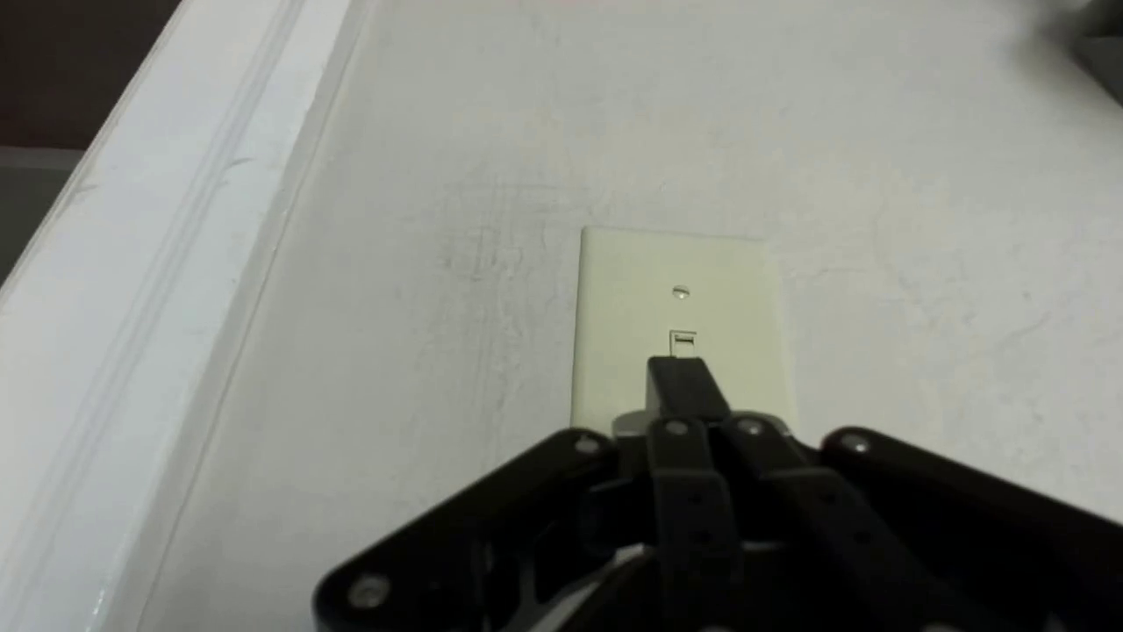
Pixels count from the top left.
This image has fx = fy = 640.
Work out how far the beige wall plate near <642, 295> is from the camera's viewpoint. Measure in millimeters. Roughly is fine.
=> Estimated at 253 mm.
